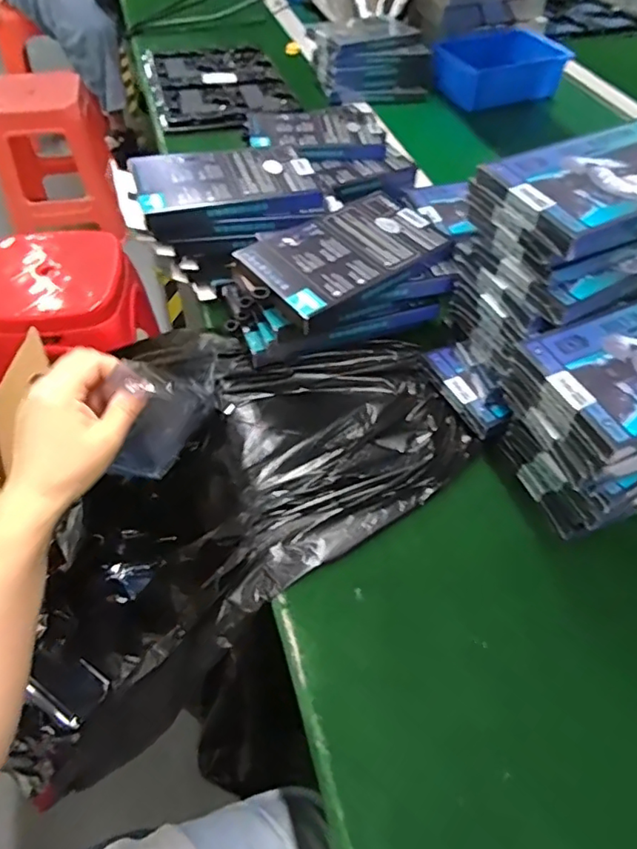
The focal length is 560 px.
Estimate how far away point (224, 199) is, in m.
0.514
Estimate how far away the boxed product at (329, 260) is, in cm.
47.1
